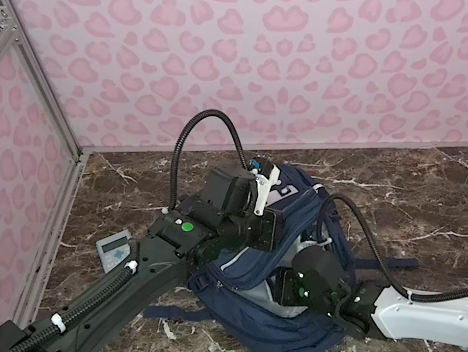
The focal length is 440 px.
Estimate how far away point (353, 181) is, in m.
1.156
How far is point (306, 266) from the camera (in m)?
0.675
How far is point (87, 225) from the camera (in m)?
1.073
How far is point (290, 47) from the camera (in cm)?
104.1
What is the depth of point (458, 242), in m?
1.030
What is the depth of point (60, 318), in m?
0.438
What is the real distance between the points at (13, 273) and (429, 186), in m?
1.033
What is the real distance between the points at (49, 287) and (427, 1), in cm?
104.5
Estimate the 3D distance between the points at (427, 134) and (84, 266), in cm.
97.2
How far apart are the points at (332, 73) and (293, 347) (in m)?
0.654
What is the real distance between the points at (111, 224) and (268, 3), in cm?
63.6
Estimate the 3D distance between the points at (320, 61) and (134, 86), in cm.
47.1
